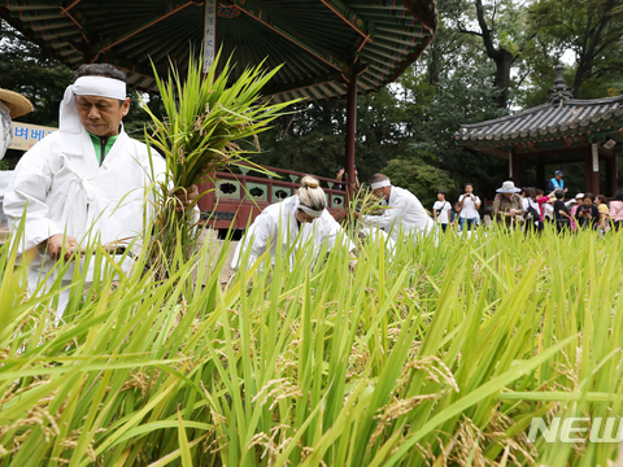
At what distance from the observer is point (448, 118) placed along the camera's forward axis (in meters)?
15.2

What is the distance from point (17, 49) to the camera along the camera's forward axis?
31.4 feet

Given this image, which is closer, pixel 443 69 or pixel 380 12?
pixel 380 12

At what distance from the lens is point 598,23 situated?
51.3 feet

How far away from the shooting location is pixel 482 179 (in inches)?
607

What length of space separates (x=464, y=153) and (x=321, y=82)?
990cm

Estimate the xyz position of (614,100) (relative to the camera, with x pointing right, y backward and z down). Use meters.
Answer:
(7.43, -10.97, -3.26)

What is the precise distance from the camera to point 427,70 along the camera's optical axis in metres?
18.9

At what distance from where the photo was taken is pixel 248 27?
6.27 metres

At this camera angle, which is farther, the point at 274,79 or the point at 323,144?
the point at 323,144

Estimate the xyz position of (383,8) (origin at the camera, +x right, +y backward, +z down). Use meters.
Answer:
(0.81, -4.99, -2.53)

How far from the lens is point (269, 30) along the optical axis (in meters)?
6.19

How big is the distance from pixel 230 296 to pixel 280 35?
605 centimetres

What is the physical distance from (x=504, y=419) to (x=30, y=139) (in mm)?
5089

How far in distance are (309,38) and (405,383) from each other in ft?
21.2

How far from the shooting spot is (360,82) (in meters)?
7.17

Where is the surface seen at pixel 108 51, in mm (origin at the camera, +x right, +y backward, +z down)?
(-2765, -6002, -2481)

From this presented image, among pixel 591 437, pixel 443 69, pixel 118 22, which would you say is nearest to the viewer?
pixel 591 437

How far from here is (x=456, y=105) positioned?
1548 cm

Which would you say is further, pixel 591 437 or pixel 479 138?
pixel 479 138

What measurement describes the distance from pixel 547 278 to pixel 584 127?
11.4 meters

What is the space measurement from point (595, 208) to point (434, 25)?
325cm

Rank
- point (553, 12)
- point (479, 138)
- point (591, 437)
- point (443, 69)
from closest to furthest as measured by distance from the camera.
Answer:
point (591, 437) → point (479, 138) → point (553, 12) → point (443, 69)
